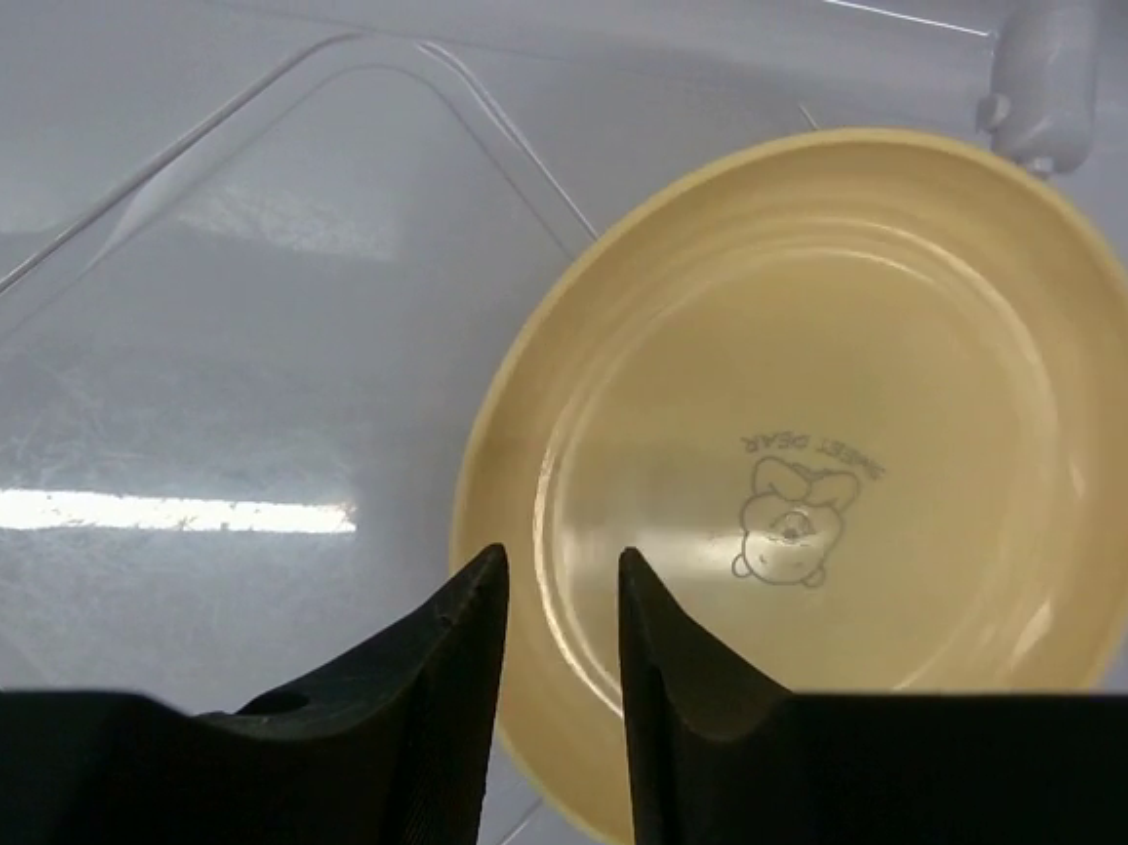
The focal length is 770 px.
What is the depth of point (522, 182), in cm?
21.8
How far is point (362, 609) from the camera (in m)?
0.210
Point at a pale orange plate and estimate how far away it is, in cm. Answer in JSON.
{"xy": [828, 488], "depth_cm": 22.9}
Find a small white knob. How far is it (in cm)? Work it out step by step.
Location: (1043, 88)
Edges: (988, 89), (1093, 89)
Size in the image = 1093 - 988 = 105 px
True size ~ 3.2 cm
Depth = focal length * true size / size in the image = 770 * 3.2 / 105 = 23.5 cm
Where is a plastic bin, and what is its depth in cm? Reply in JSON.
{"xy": [242, 293], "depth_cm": 20.3}
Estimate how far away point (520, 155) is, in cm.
21.8
